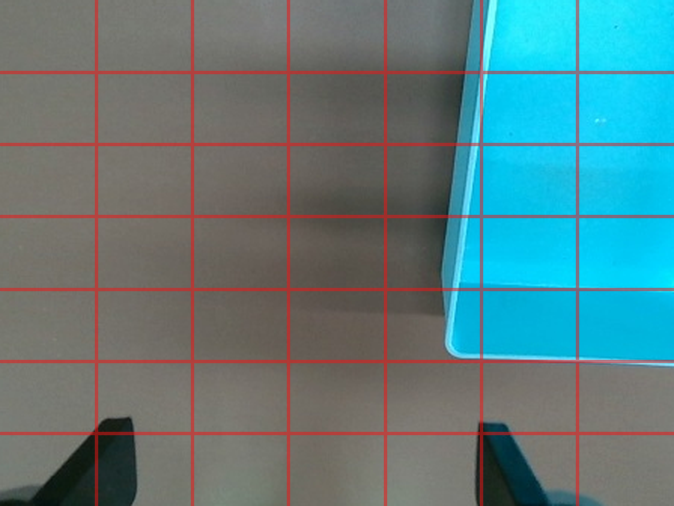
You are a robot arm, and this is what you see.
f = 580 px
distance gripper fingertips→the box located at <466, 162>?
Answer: The box located at <466, 162> lies roughly 0.266 m from the fingertips.
